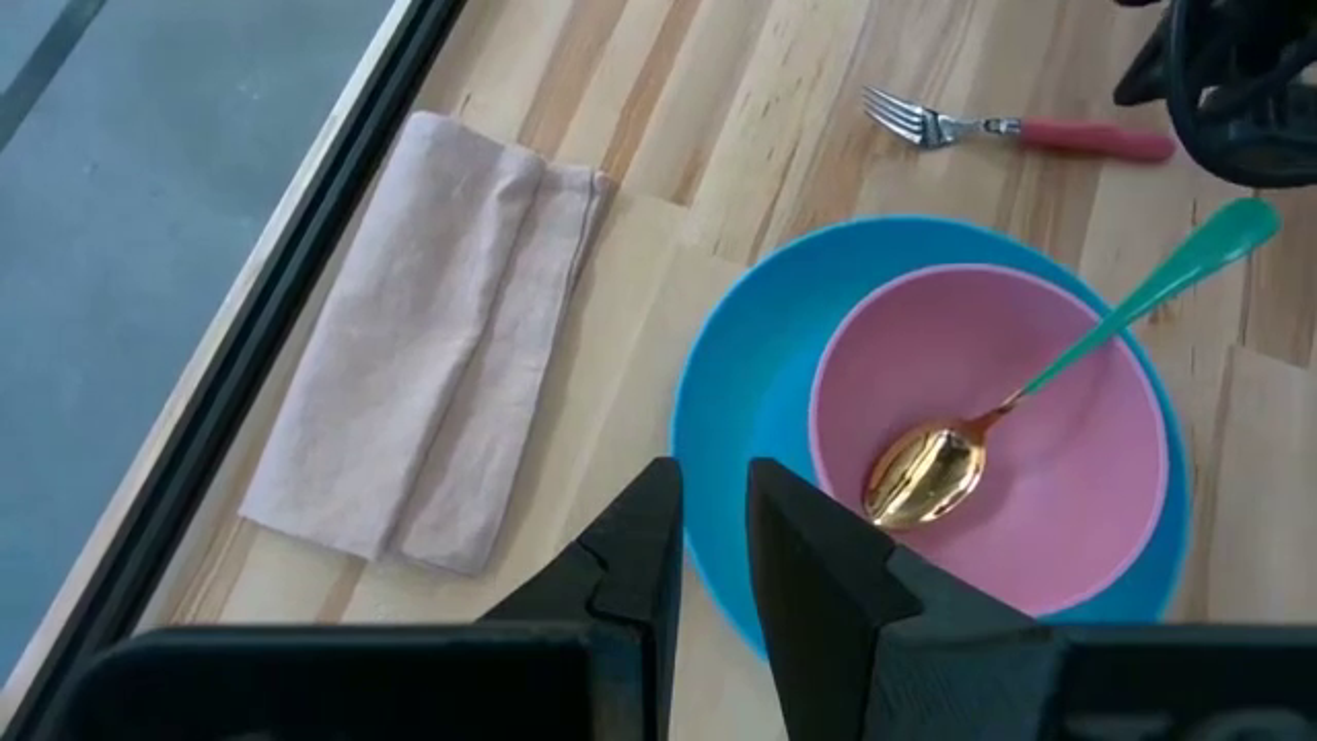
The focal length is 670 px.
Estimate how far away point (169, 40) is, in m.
1.410
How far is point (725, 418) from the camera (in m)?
0.352
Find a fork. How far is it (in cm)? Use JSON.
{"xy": [927, 126], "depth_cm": 40.6}
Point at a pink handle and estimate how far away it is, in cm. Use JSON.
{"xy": [1108, 140], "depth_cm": 39.7}
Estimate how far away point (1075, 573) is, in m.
0.278
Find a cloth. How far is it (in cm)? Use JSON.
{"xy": [414, 392], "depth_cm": 35.2}
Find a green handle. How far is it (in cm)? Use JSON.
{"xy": [1241, 225], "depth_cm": 26.2}
